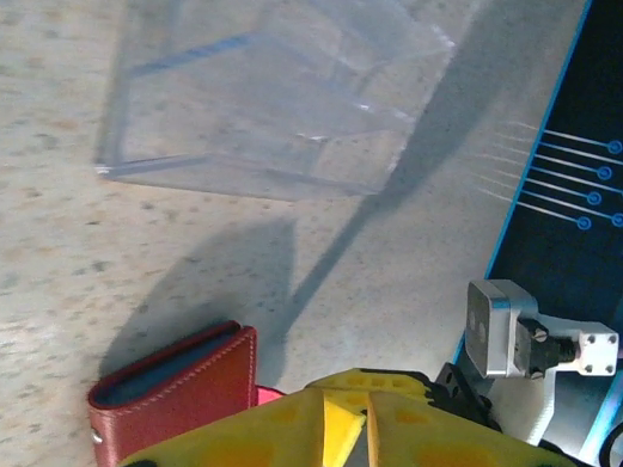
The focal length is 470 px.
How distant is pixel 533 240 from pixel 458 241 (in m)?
0.244

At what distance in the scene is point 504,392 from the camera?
0.749ft

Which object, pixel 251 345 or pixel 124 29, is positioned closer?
pixel 124 29

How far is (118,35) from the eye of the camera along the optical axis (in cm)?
14.1

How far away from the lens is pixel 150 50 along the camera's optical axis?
0.151 m

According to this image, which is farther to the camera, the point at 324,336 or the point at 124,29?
the point at 324,336

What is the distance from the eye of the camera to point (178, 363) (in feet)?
0.638

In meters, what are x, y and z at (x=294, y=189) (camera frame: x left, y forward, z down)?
(0.008, 0.234, -0.022)

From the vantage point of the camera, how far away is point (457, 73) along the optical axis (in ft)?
1.113

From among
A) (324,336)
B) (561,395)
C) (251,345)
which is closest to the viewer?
(251,345)

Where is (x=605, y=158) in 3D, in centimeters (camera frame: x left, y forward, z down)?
(-40.5, 61.6, -10.4)

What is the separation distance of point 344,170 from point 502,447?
0.691 ft

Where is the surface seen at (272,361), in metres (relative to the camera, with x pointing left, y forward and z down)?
(0.023, 0.272, 0.075)

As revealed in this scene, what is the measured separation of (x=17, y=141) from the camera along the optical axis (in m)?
0.130

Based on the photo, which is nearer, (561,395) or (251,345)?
(251,345)

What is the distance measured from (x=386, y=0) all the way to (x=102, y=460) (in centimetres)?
24.7

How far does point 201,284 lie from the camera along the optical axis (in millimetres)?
205

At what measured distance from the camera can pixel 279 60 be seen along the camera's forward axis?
0.642ft

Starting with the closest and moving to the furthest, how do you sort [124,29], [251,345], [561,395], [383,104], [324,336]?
[124,29]
[251,345]
[383,104]
[324,336]
[561,395]

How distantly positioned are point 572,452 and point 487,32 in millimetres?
590

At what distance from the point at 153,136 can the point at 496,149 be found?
414 mm

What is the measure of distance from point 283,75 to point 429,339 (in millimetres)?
410

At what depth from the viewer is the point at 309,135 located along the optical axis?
228 mm
